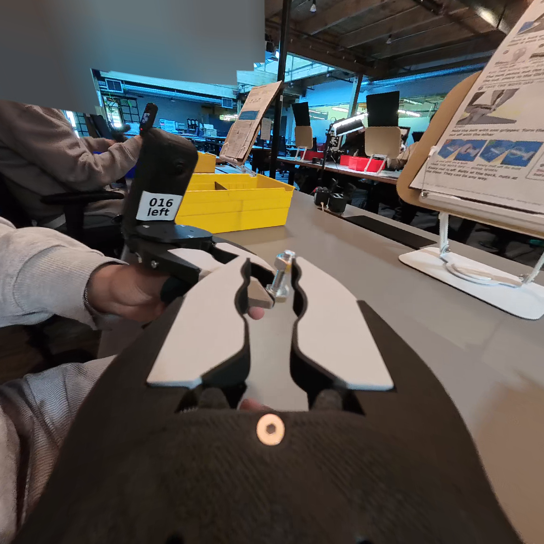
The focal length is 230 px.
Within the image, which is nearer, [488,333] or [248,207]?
[488,333]

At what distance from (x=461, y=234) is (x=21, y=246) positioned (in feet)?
7.964

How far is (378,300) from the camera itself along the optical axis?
35.6cm

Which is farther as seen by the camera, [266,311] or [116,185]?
[116,185]

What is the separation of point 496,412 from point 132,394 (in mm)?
305

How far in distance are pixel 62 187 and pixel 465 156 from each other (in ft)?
3.796

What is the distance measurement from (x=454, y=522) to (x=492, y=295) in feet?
1.600

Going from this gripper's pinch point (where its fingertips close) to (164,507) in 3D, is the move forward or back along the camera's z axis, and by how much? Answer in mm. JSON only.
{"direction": "back", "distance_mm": 106}

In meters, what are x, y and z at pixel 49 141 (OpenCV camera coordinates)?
(-0.692, -0.404, 0.709)

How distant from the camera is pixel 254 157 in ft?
14.067

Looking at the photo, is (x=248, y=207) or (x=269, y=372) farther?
(x=248, y=207)

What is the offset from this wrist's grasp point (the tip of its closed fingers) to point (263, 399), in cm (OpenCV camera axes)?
(-0.7, 12.4, 6.2)

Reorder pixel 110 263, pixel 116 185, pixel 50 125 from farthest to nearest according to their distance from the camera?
pixel 116 185, pixel 50 125, pixel 110 263

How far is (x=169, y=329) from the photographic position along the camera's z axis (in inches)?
3.13

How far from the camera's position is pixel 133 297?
22.0cm

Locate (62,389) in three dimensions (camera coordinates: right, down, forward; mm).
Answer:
(-264, 149, 288)

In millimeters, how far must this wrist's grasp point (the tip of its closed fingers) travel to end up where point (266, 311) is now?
180

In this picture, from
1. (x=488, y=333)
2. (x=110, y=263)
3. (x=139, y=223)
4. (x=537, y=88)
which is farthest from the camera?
(x=537, y=88)

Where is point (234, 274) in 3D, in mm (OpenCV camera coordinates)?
(-18, 1, 110)

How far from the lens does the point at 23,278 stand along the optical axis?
229mm

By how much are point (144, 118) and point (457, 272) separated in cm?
150.5

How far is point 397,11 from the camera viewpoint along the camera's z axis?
180.08 inches

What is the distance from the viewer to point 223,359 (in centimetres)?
7.0

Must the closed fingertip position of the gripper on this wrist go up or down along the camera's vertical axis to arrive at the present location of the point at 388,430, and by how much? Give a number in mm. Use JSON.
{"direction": "down", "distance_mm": 42}

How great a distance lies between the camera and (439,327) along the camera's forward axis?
31.1 cm

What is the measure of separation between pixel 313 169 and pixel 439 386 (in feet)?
9.583

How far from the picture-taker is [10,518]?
6.22 inches
